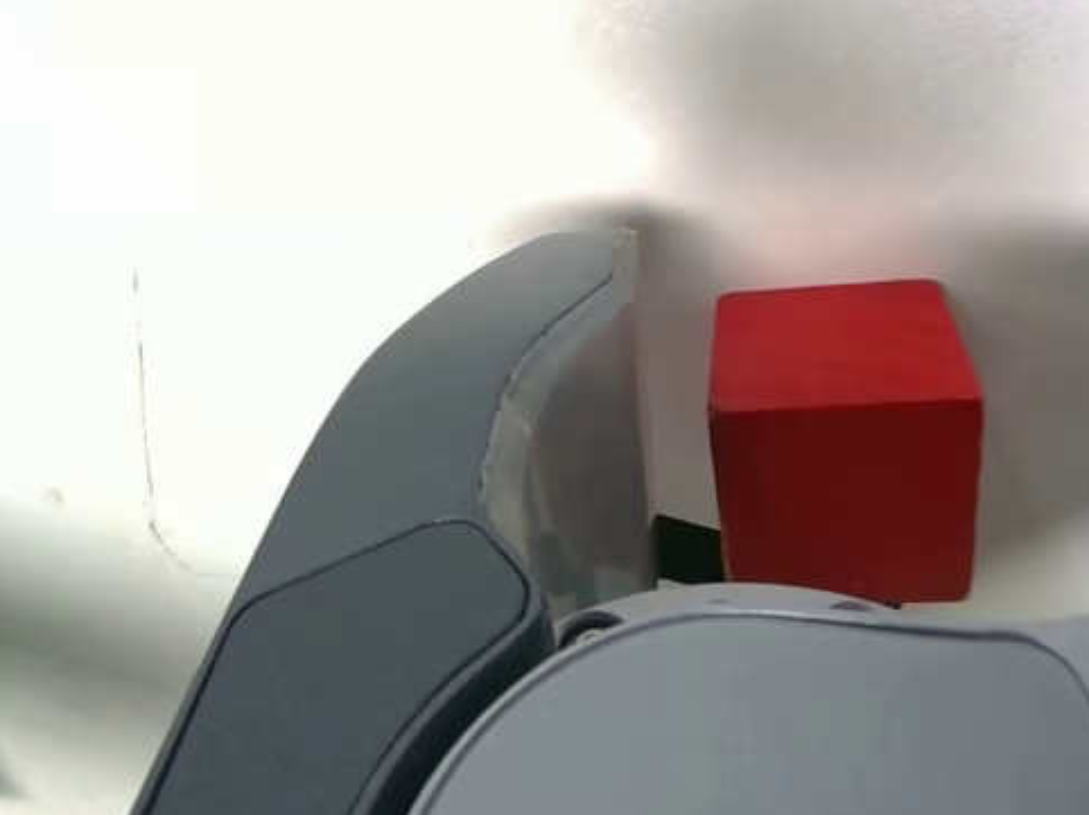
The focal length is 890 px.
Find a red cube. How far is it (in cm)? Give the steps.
Location: (846, 459)
Opposite edges: (710, 442), (981, 442)
Size in the image = 981 − 710 = 271 px
Actual size ≈ 3.8 cm
Distance from the camera = focal length × actual size ÷ size in the image = 890 × 3.8 ÷ 271 = 12.5 cm
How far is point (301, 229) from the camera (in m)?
0.17
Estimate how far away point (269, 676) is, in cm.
6.6
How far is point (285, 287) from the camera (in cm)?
17.7
